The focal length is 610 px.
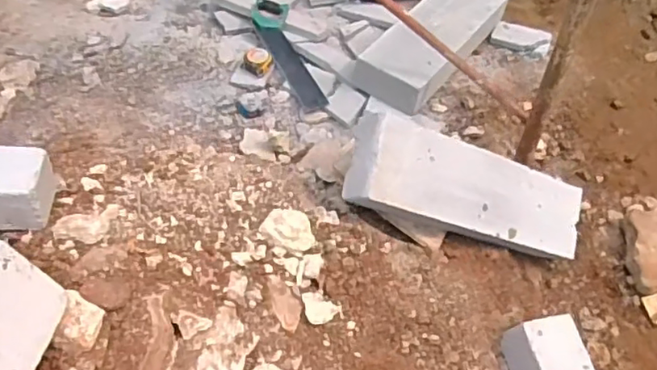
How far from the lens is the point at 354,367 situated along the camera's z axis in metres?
1.157

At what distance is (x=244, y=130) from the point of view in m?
1.730

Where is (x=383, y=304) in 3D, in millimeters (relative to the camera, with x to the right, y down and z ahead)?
(110, 238, 1217)

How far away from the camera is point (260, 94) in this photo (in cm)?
181.8

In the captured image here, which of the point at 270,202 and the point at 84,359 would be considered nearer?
the point at 84,359

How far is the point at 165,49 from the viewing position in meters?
1.993

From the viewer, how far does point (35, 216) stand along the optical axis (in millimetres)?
1023

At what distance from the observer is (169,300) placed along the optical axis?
1000mm

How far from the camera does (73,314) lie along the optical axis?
2.943 feet

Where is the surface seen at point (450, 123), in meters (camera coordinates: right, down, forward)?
(0.364, -0.184, 1.820)

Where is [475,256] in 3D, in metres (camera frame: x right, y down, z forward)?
(0.337, 0.164, 1.401)

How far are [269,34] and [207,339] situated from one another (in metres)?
1.245

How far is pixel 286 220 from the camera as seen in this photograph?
1161 millimetres

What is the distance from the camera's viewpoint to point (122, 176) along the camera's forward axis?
1.188m

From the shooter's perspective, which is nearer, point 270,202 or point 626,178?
point 270,202

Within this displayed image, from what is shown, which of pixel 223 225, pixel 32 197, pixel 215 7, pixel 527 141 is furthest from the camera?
pixel 215 7

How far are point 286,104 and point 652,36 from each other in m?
1.374

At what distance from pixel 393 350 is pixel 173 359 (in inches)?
17.87

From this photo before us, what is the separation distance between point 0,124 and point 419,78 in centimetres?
118.9

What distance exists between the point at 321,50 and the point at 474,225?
0.898m

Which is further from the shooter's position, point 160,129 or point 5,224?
point 160,129

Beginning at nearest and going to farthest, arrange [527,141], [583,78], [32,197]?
[32,197], [527,141], [583,78]

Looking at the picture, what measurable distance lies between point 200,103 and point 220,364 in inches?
38.51
